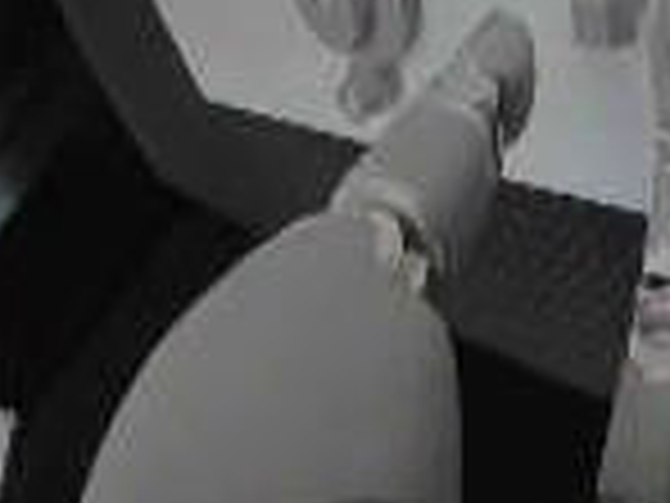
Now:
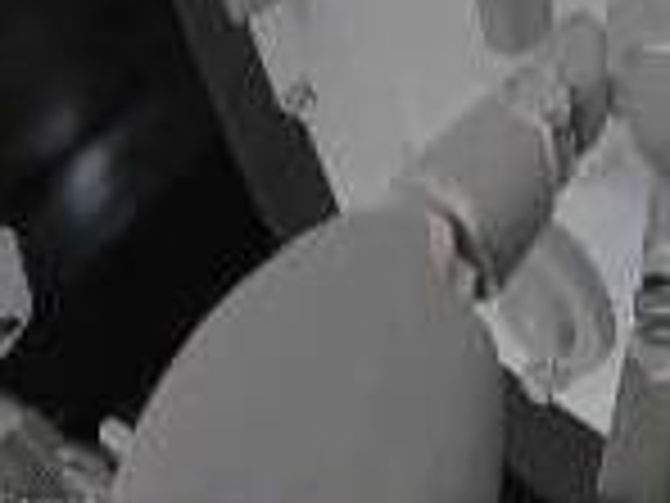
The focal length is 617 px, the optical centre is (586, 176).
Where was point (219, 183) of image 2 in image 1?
[102, 143]
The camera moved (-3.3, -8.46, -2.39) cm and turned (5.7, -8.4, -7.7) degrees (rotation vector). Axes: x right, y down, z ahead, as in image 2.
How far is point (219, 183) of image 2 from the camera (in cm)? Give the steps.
Match in image 1: (102, 143)
Lens distortion: too large to triangulate
Estimated depth ≈ 128.7 cm
